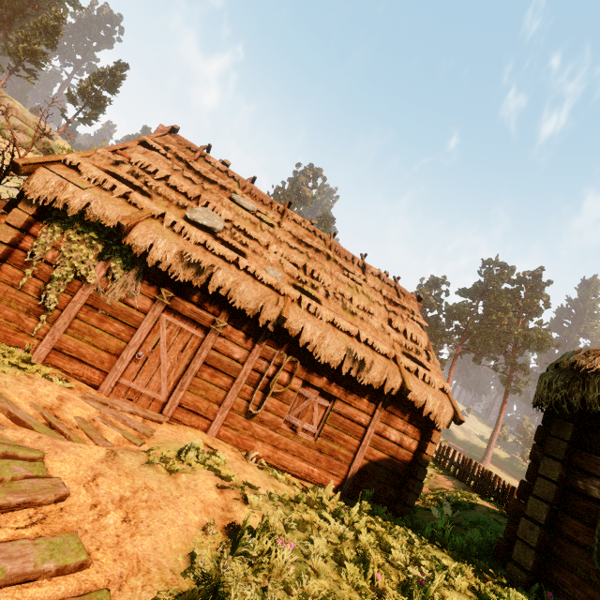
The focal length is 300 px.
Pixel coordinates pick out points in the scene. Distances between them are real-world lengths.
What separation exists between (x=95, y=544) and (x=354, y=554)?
3.20m

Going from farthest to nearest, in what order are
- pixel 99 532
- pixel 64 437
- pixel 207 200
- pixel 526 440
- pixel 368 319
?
pixel 526 440 → pixel 368 319 → pixel 207 200 → pixel 64 437 → pixel 99 532

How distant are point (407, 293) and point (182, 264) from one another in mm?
9956

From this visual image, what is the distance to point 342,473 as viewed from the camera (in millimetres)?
8227

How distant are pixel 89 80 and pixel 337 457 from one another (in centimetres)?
6241

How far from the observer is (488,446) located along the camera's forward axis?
5009 centimetres

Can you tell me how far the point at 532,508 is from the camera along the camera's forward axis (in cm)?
517

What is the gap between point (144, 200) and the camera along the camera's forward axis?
7.22 meters

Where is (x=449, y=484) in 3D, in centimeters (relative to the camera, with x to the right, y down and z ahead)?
(739, 910, 1482)

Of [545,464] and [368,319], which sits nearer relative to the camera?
[545,464]

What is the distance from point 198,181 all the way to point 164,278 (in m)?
3.92

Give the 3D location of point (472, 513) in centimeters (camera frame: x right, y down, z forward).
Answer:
(557, 687, 966)

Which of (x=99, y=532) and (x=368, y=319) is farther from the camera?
(x=368, y=319)

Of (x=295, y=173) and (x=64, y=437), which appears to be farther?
(x=295, y=173)

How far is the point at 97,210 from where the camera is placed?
6.46 m

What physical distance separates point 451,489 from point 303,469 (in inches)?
357

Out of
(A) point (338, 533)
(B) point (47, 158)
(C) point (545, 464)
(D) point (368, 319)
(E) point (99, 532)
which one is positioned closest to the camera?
(E) point (99, 532)

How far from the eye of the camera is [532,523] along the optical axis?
16.5 feet

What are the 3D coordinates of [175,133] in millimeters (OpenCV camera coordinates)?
(-4594, -6154, 11094)

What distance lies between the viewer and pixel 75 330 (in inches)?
257

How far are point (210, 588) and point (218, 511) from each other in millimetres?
1125

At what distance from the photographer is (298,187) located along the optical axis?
70.9m

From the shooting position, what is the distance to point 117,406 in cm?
582
